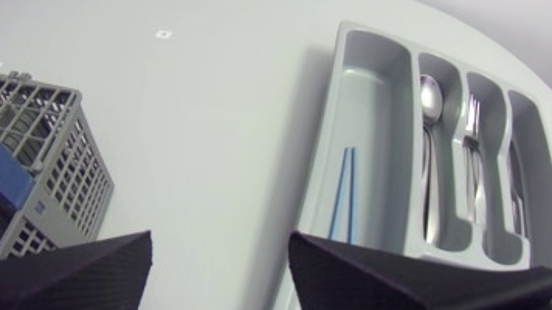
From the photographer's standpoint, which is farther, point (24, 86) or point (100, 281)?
point (24, 86)

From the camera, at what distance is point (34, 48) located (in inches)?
14.49

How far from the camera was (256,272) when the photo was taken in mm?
264

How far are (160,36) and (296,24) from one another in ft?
0.590

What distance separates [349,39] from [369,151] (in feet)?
0.409

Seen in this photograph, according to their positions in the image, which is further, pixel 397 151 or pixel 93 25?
pixel 93 25

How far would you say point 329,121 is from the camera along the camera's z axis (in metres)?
0.289

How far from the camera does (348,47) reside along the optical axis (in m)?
0.375

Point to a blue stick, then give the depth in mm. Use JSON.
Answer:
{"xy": [338, 194], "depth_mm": 309}

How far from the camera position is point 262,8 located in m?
0.461

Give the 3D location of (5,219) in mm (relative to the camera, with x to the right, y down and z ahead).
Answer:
(-135, 34, 138)

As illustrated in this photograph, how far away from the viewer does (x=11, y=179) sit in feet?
0.429

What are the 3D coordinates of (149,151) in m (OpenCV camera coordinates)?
(-0.116, -0.003, 0.310)

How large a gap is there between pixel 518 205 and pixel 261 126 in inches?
12.06

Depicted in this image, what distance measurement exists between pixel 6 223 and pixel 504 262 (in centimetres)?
37.7

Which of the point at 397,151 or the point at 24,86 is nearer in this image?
the point at 24,86

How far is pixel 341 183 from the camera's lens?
0.316 m

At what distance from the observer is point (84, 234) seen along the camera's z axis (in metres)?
0.226
